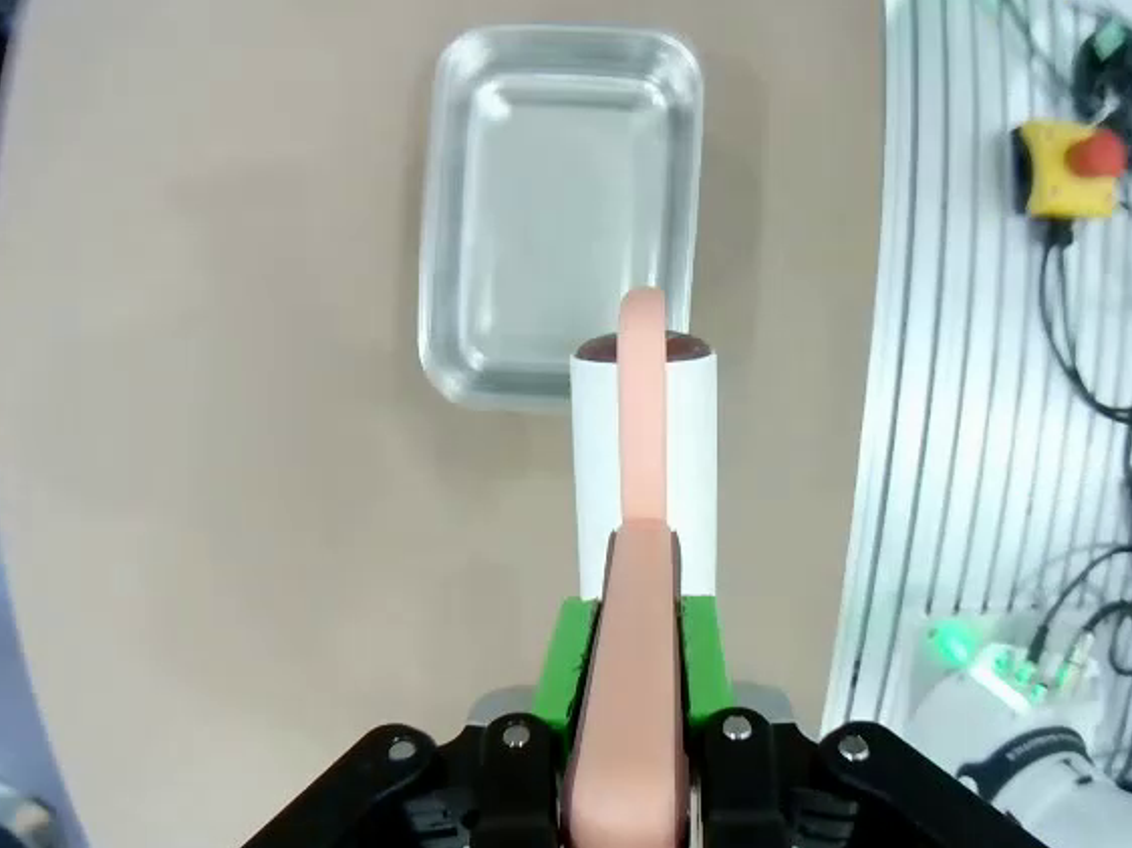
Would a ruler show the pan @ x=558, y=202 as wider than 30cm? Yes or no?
No
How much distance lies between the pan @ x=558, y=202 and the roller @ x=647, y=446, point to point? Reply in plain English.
About 20.6cm.
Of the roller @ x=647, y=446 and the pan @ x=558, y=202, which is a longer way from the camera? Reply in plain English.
It would be the pan.
